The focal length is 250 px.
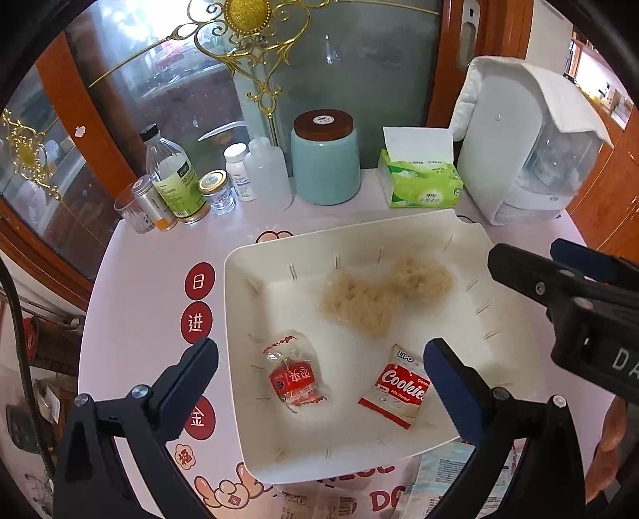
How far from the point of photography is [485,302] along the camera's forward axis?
26.2 cm

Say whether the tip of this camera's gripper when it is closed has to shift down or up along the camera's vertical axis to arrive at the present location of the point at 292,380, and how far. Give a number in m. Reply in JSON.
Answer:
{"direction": "down", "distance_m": 0.080}

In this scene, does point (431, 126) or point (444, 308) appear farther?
point (431, 126)

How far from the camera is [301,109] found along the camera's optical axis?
350 mm

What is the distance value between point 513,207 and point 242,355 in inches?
17.27

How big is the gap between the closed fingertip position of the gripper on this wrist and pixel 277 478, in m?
0.148

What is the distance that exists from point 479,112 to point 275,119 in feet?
1.128

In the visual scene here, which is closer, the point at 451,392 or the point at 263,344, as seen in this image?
the point at 451,392

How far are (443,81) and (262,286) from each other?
45.3 centimetres

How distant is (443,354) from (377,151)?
0.455 meters

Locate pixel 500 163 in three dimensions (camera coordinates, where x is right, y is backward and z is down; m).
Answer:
(0.273, -0.266, -0.160)

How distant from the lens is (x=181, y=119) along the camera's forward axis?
312 mm

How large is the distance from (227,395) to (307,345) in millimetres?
121

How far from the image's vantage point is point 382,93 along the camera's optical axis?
0.332 m

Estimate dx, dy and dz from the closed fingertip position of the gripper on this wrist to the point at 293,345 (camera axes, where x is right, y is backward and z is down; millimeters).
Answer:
(-28, -148, 52)

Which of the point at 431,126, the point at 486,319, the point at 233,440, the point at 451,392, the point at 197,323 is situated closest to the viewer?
the point at 451,392

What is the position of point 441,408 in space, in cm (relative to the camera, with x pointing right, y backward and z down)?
(14.7, -23.1, 16.3)

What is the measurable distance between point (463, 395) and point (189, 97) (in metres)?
0.467

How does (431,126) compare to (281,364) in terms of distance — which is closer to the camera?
(281,364)

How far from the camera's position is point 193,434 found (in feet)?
0.769

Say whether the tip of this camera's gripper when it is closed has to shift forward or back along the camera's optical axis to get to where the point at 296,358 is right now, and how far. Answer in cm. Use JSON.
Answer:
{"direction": "forward", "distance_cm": 13.1}

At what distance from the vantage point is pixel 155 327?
31.0 cm

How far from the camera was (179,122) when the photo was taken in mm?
316

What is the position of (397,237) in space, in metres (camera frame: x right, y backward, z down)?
(0.098, -0.292, -0.041)

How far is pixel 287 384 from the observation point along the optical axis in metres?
0.236

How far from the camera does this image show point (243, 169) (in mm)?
349

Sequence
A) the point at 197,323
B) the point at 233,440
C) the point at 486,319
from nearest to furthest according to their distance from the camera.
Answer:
the point at 233,440, the point at 486,319, the point at 197,323
